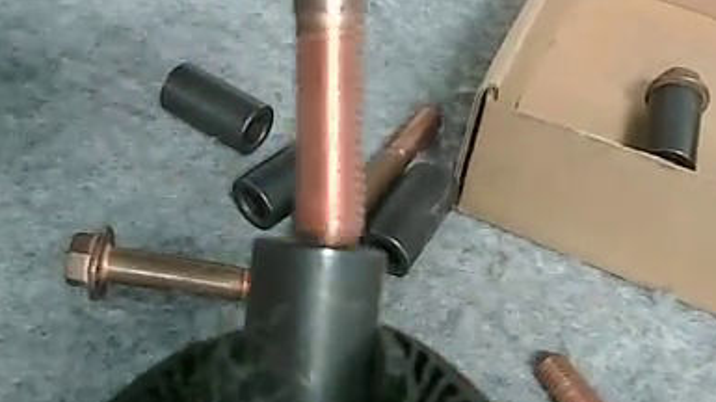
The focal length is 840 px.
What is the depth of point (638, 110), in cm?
30.2
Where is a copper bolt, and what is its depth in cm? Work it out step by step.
Position in the image: (95, 265)
Opposite edges: (66, 263), (220, 263)
Span in the image = 220 − 66 = 154 px
Actual span ≈ 4.1 cm
Depth = focal length × actual span ÷ span in the image = 840 × 4.1 ÷ 154 = 22.4 cm
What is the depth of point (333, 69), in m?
0.11
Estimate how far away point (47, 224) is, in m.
0.25
